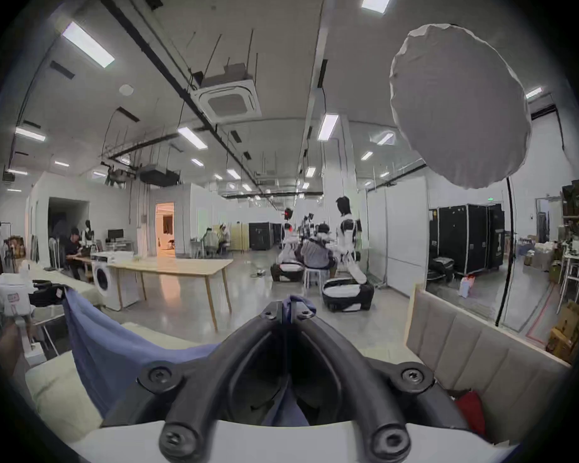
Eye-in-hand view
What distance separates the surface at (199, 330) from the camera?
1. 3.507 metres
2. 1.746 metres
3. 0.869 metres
2.
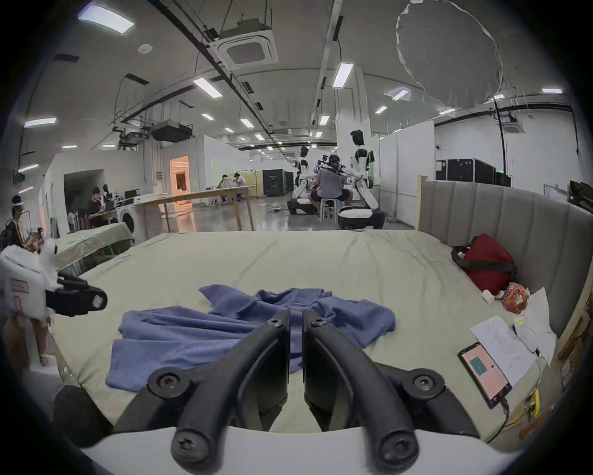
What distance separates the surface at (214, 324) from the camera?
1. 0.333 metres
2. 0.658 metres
1.
